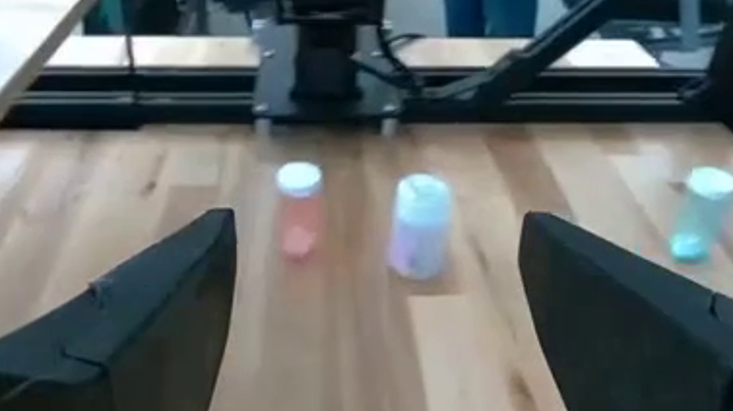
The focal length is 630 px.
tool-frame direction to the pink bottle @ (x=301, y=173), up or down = down
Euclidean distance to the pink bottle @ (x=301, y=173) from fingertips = 27.7cm
